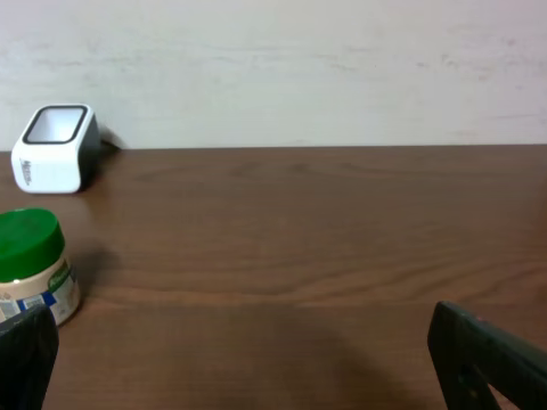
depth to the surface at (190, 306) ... 0.31m
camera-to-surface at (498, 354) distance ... 0.08m
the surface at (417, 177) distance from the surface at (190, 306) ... 0.37m
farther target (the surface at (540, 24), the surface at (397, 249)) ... The surface at (540, 24)
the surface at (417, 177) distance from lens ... 0.53m
